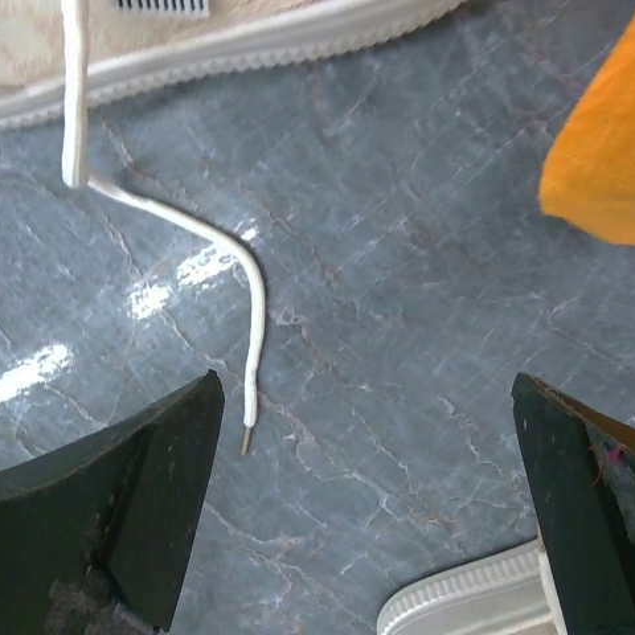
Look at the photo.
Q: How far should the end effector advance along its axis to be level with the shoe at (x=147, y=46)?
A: 2.8 inches
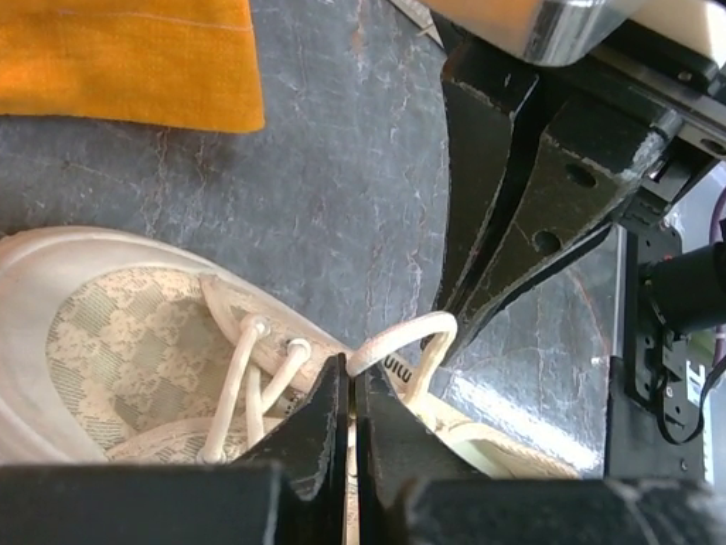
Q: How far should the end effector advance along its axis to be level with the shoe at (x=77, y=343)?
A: 0.6 inches
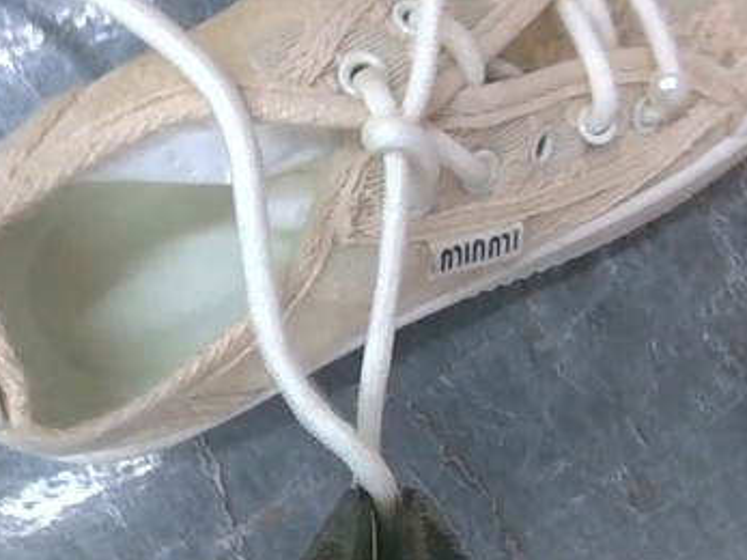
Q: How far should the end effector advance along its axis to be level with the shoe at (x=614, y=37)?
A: 3.4 inches
